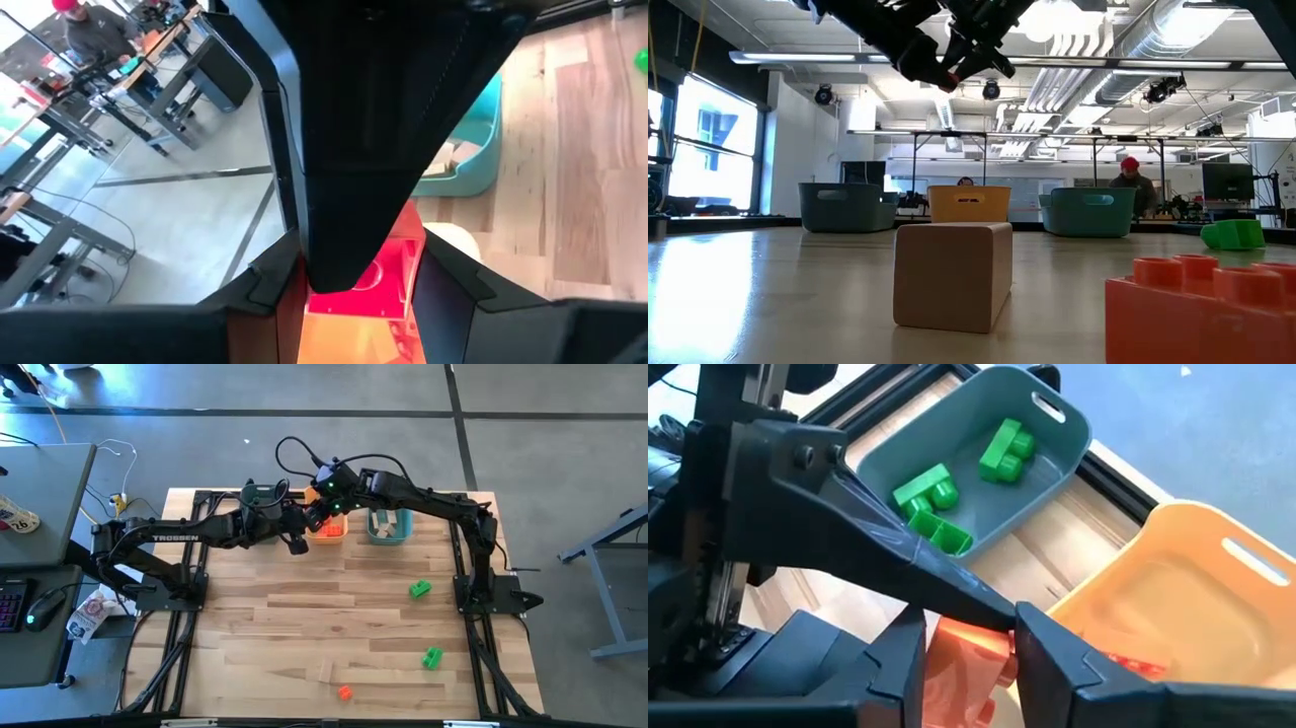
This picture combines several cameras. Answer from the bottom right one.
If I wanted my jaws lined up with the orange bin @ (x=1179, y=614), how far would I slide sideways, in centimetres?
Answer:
right 20.2
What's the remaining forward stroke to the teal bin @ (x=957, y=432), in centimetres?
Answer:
34.5
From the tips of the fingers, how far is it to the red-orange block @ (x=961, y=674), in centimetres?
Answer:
1.6
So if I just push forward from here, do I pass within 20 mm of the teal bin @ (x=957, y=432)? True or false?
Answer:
false
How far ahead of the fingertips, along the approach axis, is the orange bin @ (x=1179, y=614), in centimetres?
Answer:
18.6
